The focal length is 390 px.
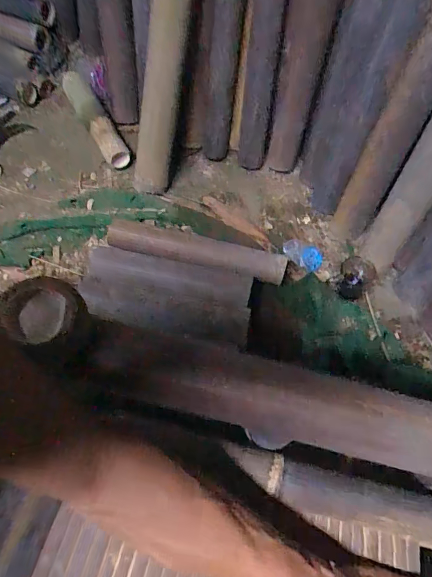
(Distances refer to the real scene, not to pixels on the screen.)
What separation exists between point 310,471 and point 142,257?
1.905ft

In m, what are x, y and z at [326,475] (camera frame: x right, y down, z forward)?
(0.116, 0.197, 0.406)

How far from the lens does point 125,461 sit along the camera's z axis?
0.974 ft

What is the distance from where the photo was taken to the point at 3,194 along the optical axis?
3.017ft

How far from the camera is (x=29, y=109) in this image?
1045 mm

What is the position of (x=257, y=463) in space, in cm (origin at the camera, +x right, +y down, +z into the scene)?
(4.3, 18.0, 39.7)

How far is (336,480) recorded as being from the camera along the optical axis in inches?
15.86

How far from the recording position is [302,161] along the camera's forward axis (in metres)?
1.022

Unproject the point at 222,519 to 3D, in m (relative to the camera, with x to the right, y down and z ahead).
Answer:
(0.005, 0.183, 0.306)

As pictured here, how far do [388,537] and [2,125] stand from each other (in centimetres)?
118.7

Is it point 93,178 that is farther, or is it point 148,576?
point 93,178

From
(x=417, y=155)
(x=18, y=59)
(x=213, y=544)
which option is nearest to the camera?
(x=213, y=544)

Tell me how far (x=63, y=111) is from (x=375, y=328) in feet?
3.188

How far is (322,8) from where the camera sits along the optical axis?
1.744 feet

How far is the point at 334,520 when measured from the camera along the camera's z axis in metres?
0.397

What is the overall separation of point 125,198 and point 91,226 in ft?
0.351

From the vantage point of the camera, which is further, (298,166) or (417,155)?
(298,166)

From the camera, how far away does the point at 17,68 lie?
102.4 centimetres

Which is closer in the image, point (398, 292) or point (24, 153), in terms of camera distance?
point (398, 292)

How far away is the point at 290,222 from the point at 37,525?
2.582ft

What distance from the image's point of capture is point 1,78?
101.6 cm

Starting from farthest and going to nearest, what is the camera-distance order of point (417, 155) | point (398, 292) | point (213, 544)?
point (398, 292)
point (417, 155)
point (213, 544)

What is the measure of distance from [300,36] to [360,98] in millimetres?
240
